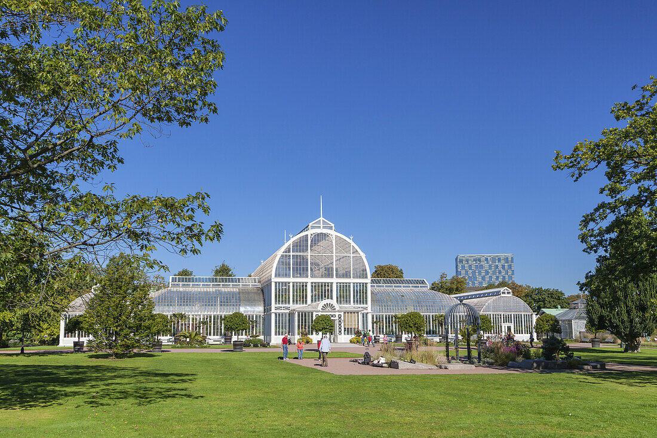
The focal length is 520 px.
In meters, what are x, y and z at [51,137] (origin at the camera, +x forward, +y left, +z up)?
(14.26, 7.56, 2.24)

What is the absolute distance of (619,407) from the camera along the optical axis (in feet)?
42.5

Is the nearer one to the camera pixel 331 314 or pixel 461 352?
pixel 461 352

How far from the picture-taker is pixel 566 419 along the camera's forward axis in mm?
11516

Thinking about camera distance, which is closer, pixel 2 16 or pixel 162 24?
pixel 2 16

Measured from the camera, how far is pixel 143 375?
2144 cm

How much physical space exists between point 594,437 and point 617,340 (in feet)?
215

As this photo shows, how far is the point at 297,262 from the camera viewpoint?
56.7m

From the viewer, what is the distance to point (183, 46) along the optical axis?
52.4 feet

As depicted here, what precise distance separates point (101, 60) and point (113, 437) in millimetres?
10013

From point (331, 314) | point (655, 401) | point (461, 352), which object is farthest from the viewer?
point (331, 314)

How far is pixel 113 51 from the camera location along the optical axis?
47.9 ft

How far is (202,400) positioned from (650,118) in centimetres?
2030

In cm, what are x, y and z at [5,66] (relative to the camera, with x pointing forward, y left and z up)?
(1233, 763, 360)

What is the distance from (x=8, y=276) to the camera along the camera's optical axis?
11.9 meters

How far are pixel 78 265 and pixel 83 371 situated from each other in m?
11.2

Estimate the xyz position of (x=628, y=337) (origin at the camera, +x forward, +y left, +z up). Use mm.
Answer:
(40875, -23508, -9263)

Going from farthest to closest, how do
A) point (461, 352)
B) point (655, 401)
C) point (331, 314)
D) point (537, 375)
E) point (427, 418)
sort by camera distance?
1. point (331, 314)
2. point (461, 352)
3. point (537, 375)
4. point (655, 401)
5. point (427, 418)

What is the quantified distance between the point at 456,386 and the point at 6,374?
709 inches

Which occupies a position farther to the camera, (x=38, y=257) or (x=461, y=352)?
(x=461, y=352)

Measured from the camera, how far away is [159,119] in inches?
621

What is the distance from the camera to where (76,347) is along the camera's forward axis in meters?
40.8

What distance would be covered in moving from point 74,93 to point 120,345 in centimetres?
2348
